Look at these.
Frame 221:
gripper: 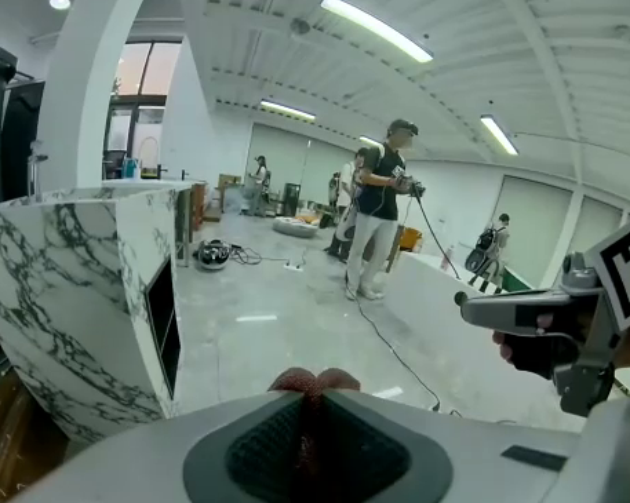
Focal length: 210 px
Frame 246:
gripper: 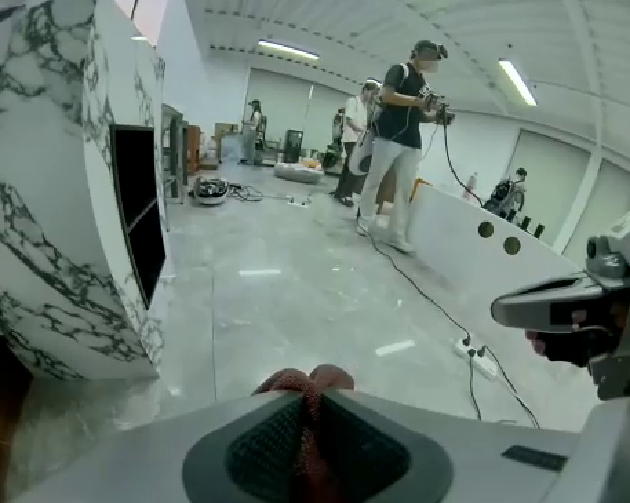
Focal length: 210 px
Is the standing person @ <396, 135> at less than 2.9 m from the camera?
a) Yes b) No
a
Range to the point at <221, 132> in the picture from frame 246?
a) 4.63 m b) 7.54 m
a
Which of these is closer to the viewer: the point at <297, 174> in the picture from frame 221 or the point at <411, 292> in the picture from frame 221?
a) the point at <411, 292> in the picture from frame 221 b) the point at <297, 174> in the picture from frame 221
a
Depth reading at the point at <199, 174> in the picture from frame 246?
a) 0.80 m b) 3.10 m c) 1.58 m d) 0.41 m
b
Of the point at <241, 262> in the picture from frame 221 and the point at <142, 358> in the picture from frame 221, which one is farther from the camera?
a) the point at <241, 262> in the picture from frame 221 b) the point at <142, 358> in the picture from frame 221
a
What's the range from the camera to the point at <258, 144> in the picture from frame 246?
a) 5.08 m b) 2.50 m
a
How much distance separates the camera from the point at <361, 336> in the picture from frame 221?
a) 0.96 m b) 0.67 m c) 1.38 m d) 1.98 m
c
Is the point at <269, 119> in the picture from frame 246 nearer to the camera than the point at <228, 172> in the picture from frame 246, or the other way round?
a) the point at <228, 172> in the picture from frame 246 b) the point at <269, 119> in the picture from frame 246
a
